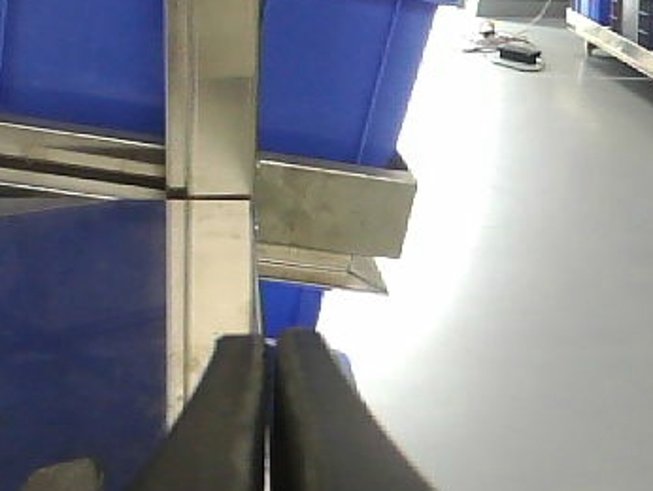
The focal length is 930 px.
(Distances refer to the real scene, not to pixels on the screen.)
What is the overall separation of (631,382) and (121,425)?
2.249 meters

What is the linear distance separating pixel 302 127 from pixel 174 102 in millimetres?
151

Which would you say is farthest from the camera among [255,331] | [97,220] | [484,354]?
[484,354]

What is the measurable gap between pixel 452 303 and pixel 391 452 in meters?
2.493

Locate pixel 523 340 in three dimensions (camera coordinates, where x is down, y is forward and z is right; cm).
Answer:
(25.8, 261.1, 53.8)

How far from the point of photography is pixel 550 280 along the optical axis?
2.924 meters

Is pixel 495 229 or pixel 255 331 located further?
pixel 495 229

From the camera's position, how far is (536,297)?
281.8 cm

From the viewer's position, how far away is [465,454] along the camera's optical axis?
206.3cm

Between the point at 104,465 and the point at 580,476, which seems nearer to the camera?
the point at 104,465

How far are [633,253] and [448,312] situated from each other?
36.38 inches

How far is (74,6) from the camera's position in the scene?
691 mm

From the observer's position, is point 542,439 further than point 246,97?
Yes

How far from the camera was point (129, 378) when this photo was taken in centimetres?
44.6

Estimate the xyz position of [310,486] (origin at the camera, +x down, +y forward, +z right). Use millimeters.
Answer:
(21, 86, -1)

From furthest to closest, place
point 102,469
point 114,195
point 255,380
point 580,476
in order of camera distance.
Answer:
1. point 580,476
2. point 114,195
3. point 102,469
4. point 255,380

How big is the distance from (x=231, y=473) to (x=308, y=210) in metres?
0.665

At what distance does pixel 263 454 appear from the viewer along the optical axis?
99mm

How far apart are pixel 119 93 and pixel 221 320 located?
29.6cm

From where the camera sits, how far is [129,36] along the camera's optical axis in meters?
0.708

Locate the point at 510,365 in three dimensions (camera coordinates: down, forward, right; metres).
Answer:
(0.309, 2.486, 0.477)

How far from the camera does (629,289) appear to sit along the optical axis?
2905mm

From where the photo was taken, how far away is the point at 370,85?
0.762 metres
